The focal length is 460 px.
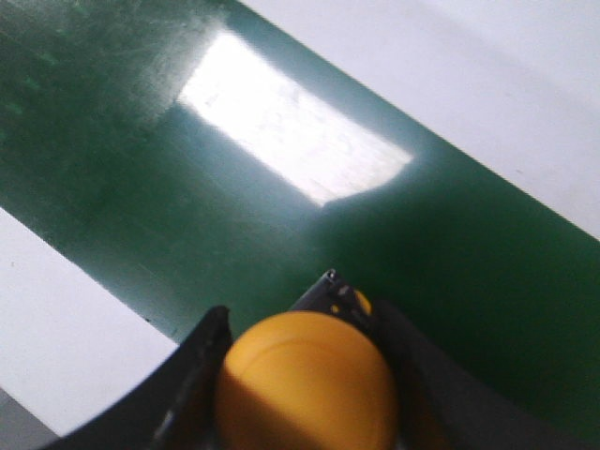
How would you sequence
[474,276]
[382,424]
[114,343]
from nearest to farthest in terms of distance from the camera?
[382,424], [474,276], [114,343]

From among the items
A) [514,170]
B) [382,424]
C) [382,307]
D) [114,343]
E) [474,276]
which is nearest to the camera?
[382,424]

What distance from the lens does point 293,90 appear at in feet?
0.687

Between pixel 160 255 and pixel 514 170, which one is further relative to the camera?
pixel 514 170

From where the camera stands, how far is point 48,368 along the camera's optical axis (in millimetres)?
305

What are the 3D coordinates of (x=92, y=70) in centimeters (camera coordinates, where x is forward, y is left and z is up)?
(22.5, 9.9, 6.9)

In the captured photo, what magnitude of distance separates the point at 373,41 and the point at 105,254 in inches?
7.49

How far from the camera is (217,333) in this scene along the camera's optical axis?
9.9cm

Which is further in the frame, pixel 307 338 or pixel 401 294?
pixel 401 294

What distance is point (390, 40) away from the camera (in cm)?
27.3

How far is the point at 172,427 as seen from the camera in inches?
2.70

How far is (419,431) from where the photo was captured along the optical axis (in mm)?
79

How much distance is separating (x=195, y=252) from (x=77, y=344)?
0.144 metres

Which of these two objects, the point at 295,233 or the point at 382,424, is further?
the point at 295,233

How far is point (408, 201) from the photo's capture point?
202 millimetres

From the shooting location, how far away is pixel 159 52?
22.0 centimetres

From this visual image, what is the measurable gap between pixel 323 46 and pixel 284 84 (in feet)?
0.268

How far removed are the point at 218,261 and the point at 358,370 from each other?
0.137 m

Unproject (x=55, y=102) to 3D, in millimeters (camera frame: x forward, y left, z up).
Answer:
(228, 118, 55)

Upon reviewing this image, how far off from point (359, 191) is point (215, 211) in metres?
0.067

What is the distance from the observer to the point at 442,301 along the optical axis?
0.201m

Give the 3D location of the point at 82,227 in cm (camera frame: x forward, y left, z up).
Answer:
(22.6, 10.4, -0.6)

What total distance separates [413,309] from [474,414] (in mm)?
138
